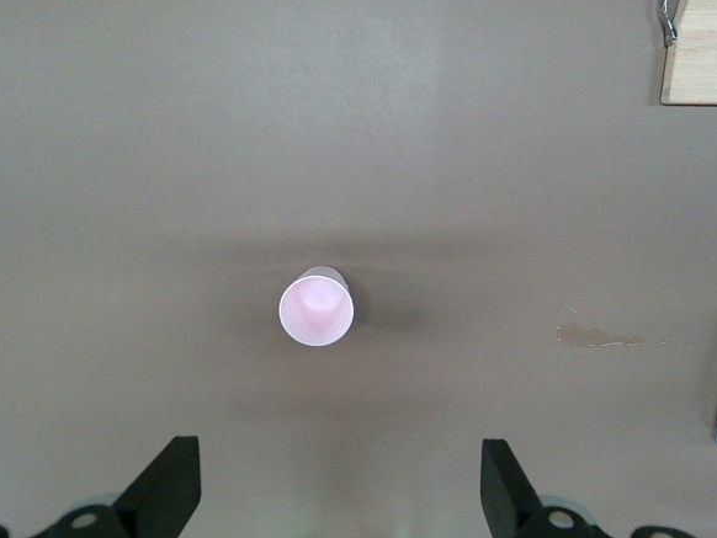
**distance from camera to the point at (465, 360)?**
0.600 m

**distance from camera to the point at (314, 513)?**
0.660 m

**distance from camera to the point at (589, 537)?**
0.098 m

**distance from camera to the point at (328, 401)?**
0.614 m

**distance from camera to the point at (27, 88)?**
0.511 m

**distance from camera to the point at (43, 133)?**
0.524 m

